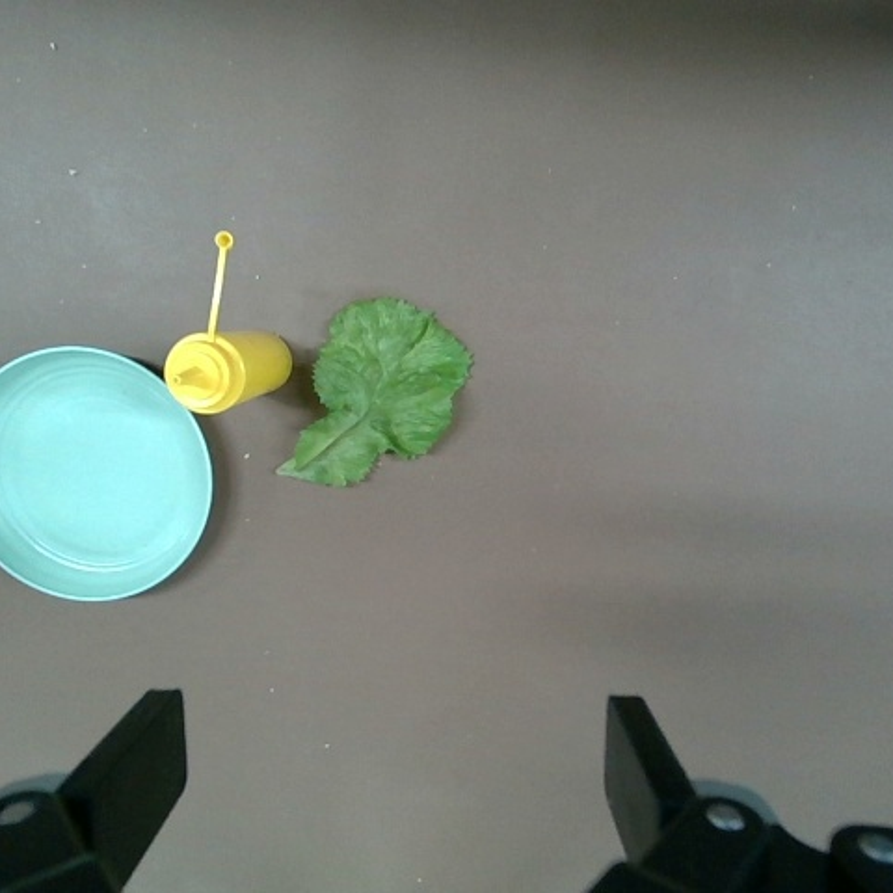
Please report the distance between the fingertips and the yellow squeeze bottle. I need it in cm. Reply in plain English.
Measured from the fingertips, the yellow squeeze bottle is 29.4 cm away.
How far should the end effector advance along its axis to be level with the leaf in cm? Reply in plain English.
For the fingertips to be even with the leaf, the arm must advance 39.4 cm.
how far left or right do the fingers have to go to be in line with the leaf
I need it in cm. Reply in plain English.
To be in line with the leaf, the fingertips should slide 3.1 cm left.
